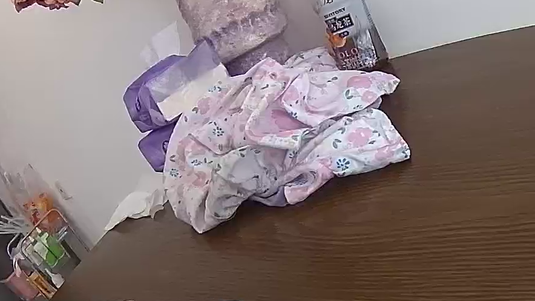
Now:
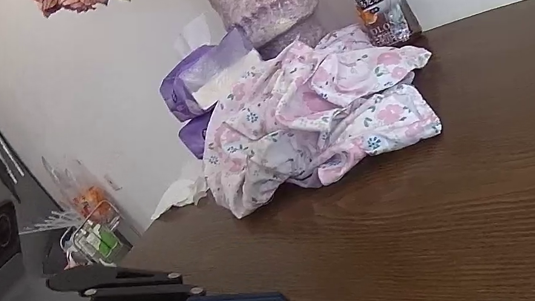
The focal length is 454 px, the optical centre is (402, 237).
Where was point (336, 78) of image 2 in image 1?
[306, 98]
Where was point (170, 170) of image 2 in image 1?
[127, 181]
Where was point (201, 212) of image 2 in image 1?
[158, 226]
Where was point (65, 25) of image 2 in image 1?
[34, 23]
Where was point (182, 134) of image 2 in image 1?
[142, 145]
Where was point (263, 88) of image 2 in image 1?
[230, 103]
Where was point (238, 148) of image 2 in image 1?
[202, 162]
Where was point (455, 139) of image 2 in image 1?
[424, 165]
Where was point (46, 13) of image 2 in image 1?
[18, 7]
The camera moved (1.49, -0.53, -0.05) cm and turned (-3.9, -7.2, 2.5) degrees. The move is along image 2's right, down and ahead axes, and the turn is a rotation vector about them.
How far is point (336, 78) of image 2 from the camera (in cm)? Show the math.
Match in image 1: (306, 98)
Lens distortion: too large to triangulate
Depth by eye ≈ 35.7 cm
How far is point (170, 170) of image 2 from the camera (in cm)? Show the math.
Match in image 1: (127, 181)
Lens distortion: too large to triangulate
Depth by eye ≈ 121.5 cm
